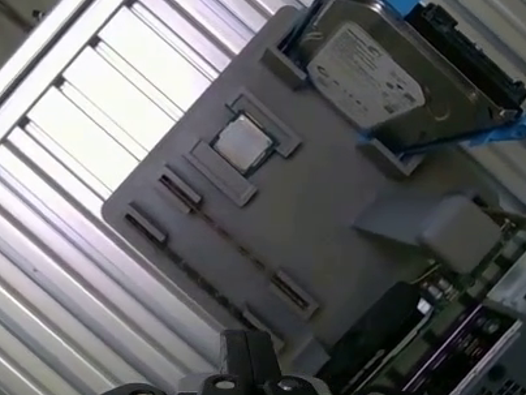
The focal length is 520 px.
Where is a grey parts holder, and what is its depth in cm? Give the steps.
Position in the image: (244, 202)
Edges: (203, 305), (355, 131)
Size in the image = sqrt((355 - 203)^2 + (305 - 131)^2) = 231 px
True size ≈ 16.6 cm
Distance from the camera = focal length * true size / size in the image = 520 * 16.6 / 231 = 37.4 cm
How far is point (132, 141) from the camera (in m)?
0.378
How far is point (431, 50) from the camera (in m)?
0.226
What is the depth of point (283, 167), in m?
0.370
